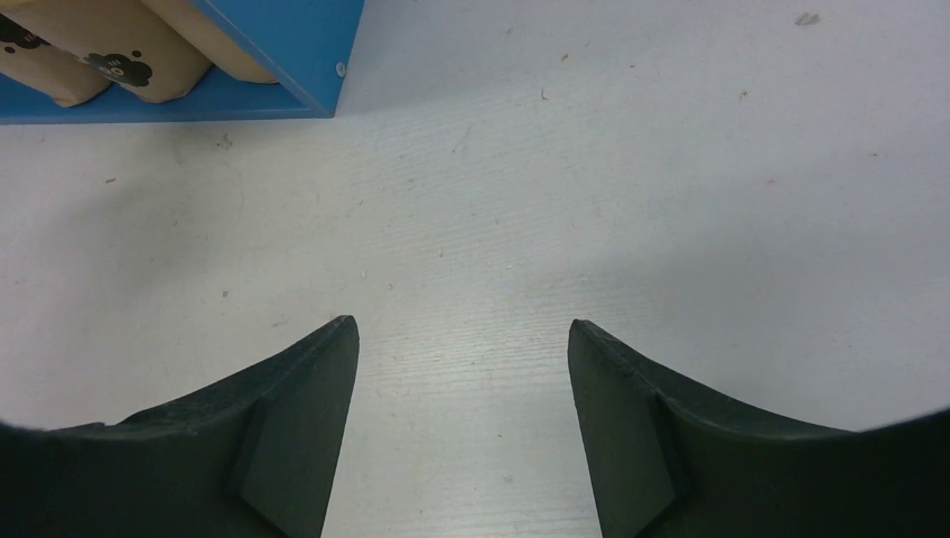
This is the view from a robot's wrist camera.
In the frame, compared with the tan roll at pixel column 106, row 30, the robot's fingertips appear lower.
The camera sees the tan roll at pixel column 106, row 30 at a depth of 13 inches.
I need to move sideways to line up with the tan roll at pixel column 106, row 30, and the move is 10 inches to the left.
